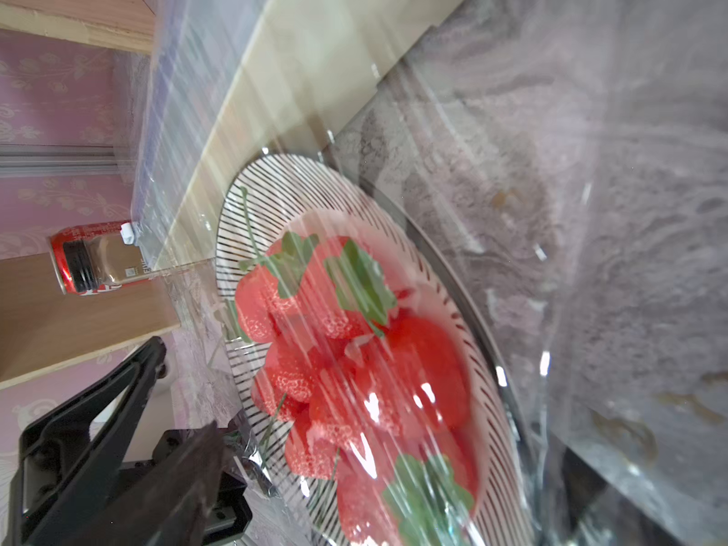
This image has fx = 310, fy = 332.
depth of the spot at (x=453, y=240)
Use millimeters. 115 mm
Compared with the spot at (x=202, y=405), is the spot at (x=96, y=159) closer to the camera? no
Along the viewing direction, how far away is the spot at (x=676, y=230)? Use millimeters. 72 mm
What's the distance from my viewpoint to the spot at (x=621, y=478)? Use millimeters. 93 mm
